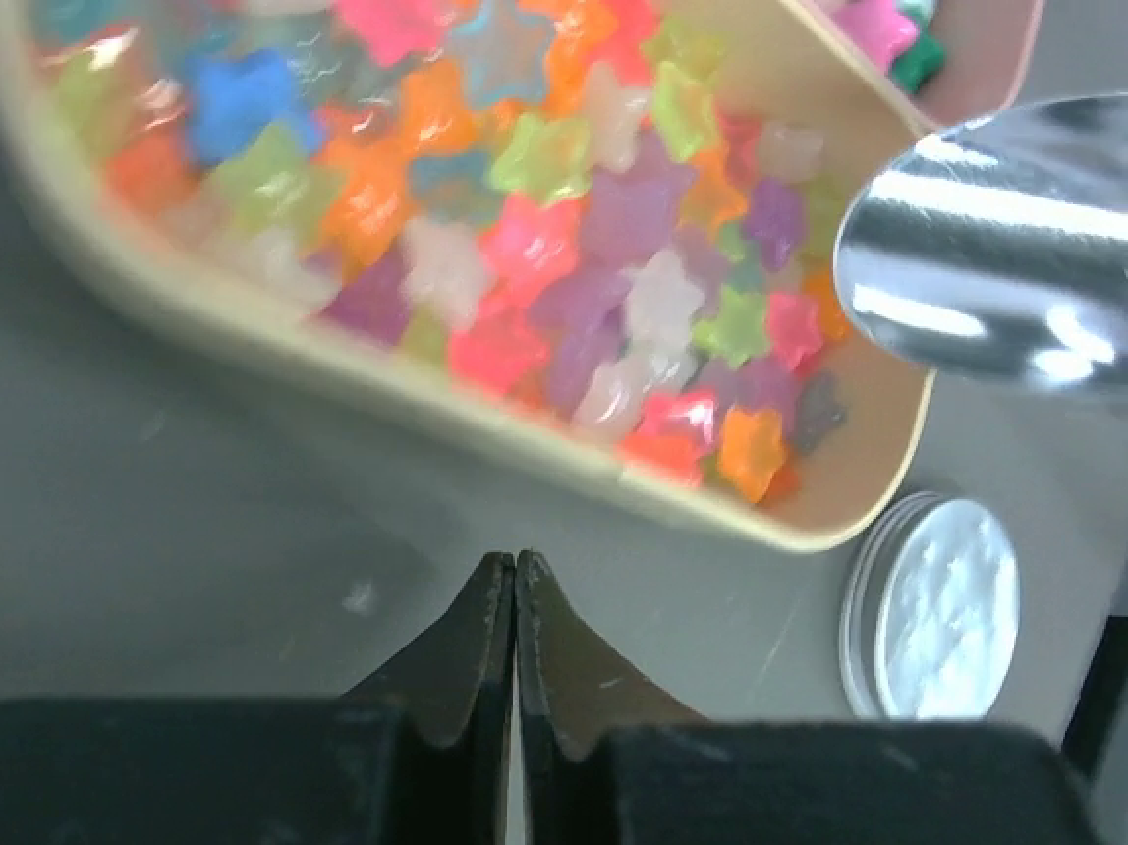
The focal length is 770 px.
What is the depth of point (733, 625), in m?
0.212
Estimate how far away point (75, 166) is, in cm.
9.0
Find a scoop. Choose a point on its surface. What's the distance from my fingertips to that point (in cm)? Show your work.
Where the fingertips would meet: pixel (514, 571), depth: about 14.9 cm
Scoop: pixel (981, 254), depth: about 13.2 cm
Forward = object depth - fingertip depth = 13.2 - 14.9 = -1.7 cm
Right of the fingertips: about 8.1 cm
Down from the fingertips: about -5.7 cm
Distance = sqrt(forward^2 + right^2 + down^2) = sqrt((-1.7)^2 + 8.1^2 + (-5.7)^2) = 10.0 cm
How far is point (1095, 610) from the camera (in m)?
0.330
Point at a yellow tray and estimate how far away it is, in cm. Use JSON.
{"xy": [789, 69], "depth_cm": 16.1}
